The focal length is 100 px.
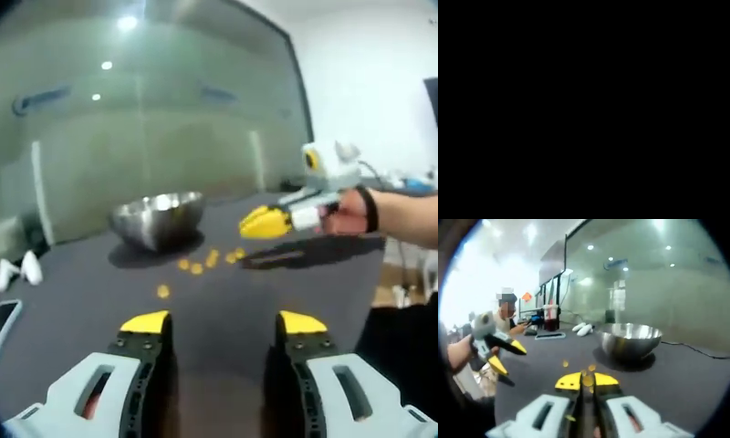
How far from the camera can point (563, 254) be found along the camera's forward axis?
542mm

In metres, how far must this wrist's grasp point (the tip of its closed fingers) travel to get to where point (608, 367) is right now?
0.12

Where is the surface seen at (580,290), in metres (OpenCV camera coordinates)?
(-0.088, -0.456, 1.069)

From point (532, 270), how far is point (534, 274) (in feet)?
0.58

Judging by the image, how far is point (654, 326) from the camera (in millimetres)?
510

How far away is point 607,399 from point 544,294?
4.623 ft

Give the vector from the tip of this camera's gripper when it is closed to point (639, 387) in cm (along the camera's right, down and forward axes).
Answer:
(9.2, 5.9, 1.8)

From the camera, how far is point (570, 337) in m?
0.50

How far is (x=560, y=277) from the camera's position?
0.86m

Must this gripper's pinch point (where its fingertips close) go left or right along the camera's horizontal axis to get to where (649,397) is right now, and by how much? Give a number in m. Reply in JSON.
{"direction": "right", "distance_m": 0.099}

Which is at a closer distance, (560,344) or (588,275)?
(560,344)

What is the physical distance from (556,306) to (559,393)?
2.135ft

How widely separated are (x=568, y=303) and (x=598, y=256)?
30.42 inches

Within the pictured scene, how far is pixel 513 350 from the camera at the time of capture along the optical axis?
0.18 meters

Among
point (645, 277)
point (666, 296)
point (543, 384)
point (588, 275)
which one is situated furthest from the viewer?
point (588, 275)

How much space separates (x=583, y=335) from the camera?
540 mm

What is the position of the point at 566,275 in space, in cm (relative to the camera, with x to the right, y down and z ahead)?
(-33.2, -84.0, 128.1)

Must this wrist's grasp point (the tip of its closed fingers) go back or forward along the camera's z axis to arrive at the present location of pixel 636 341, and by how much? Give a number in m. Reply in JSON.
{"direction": "forward", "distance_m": 0.040}

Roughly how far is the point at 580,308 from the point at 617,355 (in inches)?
37.89

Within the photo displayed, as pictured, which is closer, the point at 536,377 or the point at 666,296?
the point at 536,377

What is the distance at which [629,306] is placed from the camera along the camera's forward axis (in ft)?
2.09

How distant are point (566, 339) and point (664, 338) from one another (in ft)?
1.92

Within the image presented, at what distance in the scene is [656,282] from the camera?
43.6 cm

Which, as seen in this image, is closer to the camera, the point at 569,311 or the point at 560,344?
the point at 560,344

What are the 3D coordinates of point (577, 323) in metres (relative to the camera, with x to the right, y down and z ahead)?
(-0.134, -0.074, 1.208)

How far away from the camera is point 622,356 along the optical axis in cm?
20.5

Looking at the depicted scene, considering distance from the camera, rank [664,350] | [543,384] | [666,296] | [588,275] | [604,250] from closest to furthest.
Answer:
[543,384] < [664,350] < [666,296] < [604,250] < [588,275]
